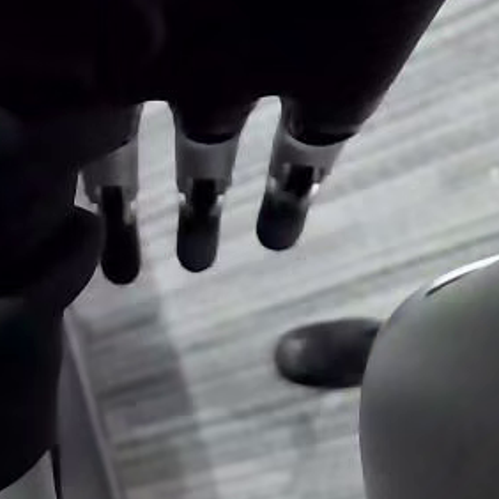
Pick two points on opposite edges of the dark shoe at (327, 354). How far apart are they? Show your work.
Physical size ≈ 6.9 cm
Opposite edges: (327, 322), (327, 388)
Size in pixels = 388 - 322 = 66 px
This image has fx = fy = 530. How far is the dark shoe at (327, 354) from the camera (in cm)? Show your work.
Depth = focal length * physical size / size in pixels = 530 * 6.9 / 66 = 55.4 cm
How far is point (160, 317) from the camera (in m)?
0.621
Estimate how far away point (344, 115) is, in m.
0.120
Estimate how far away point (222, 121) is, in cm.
11.8
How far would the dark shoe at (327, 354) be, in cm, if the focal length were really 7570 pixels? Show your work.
Depth = focal length * physical size / size in pixels = 7570 * 6.9 / 66 = 791.4 cm
